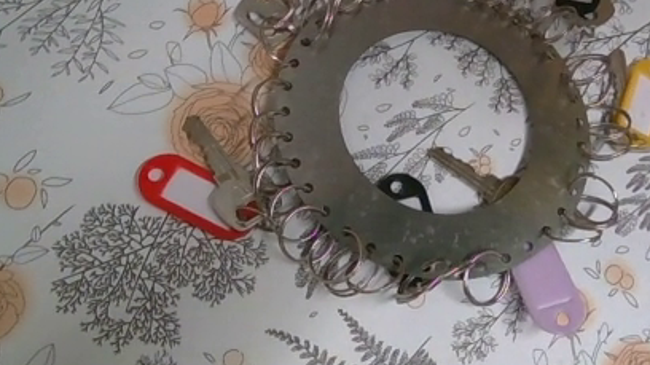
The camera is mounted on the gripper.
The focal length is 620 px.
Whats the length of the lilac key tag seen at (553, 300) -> 3.3 centimetres or so.
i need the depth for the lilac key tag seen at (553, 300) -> Around 24.5 centimetres.
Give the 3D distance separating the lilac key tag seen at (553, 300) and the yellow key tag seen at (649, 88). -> Straight line: 11.8 centimetres.
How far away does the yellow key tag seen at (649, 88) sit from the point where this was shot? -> Its depth is about 29.2 centimetres.
